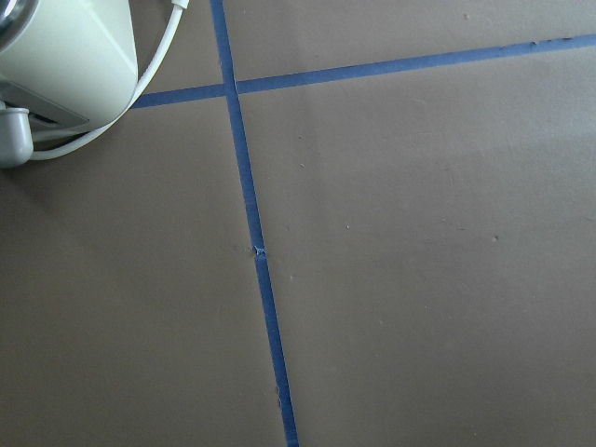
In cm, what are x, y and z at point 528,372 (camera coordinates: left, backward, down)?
(-20.5, -38.6, 13.1)

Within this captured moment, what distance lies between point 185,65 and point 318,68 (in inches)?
4.17

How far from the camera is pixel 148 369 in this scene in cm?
34.7

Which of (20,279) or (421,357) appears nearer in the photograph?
(20,279)

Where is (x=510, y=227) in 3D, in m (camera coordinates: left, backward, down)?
(-0.186, -0.379, 0.001)

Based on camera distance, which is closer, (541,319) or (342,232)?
(342,232)

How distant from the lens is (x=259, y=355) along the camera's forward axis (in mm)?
358

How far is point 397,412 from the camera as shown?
373 millimetres

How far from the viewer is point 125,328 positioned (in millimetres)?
344

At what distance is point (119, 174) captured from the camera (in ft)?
1.110

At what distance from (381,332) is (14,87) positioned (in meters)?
0.306

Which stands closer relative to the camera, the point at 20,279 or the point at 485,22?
the point at 20,279

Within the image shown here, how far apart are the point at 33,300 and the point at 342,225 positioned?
0.250m

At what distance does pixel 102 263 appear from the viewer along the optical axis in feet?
1.115

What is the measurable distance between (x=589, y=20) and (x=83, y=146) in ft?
1.449

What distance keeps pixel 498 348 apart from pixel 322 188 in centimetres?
21.1

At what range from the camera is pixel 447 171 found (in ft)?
1.213

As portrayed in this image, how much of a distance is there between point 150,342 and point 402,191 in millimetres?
241

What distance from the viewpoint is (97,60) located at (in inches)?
9.35

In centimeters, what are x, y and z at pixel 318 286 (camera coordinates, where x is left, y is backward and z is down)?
(-1.6, -36.1, 5.0)

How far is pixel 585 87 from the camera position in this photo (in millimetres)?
380
